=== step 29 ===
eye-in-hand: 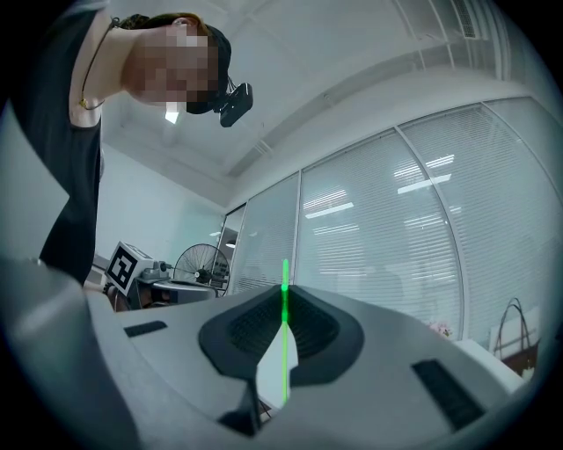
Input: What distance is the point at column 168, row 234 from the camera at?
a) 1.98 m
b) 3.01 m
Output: a) 1.98 m
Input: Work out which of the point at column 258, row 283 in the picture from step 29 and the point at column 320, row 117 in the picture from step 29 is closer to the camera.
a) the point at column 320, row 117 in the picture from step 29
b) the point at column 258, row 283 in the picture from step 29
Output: b) the point at column 258, row 283 in the picture from step 29
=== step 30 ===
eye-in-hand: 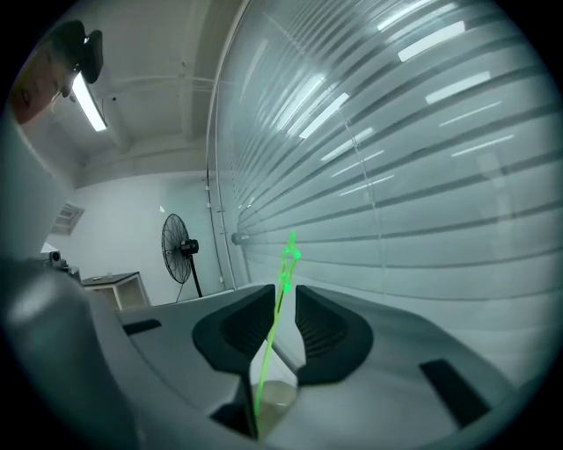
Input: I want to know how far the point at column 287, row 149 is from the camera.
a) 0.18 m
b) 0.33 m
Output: a) 0.18 m
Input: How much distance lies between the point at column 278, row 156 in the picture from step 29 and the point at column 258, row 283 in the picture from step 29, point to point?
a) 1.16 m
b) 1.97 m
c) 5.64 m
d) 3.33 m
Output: b) 1.97 m
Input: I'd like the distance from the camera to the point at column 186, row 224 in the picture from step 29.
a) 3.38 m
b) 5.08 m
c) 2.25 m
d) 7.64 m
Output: c) 2.25 m
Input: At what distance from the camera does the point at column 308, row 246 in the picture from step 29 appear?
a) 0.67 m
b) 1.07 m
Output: b) 1.07 m
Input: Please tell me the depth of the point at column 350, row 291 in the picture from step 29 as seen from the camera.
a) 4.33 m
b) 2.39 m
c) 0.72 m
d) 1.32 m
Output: c) 0.72 m
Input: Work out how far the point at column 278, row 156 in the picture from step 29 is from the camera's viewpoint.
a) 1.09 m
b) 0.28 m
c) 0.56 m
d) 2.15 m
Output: d) 2.15 m
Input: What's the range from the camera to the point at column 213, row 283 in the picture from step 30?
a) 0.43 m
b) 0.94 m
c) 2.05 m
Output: c) 2.05 m
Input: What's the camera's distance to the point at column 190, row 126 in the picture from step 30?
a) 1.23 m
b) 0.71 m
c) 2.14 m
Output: c) 2.14 m
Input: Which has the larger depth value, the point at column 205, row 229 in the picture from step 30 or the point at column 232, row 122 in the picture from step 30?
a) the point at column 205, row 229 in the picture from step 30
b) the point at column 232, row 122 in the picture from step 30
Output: a) the point at column 205, row 229 in the picture from step 30
